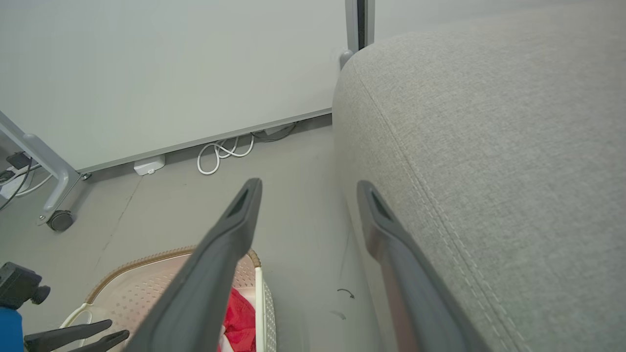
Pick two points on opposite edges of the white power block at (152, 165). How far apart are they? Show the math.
Actual size ≈ 9.9 cm
Opposite edges: (134, 170), (164, 162)
Size in the image = √((164 − 134)² + (170 − 162)²) = 31 px
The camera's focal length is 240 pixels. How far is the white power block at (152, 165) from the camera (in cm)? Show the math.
Depth = focal length × actual size ÷ size in the image = 240 × 9.9 ÷ 31 = 76.6 cm
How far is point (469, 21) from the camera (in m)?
0.347
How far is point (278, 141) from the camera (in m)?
0.816
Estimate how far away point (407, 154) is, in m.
0.206
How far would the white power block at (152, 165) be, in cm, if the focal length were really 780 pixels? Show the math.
Depth = focal length × actual size ÷ size in the image = 780 × 9.9 ÷ 31 = 249.1 cm
